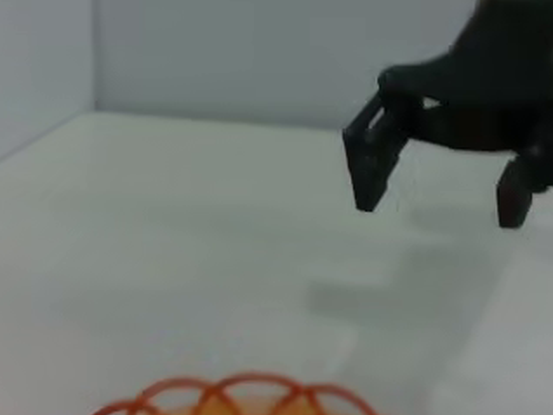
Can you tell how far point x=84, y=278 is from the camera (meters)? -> 0.663
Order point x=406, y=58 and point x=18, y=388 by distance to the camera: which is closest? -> point x=18, y=388
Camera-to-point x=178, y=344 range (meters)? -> 0.586
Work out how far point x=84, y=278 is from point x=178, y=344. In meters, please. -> 0.106
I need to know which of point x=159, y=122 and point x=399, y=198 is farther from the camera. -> point x=159, y=122
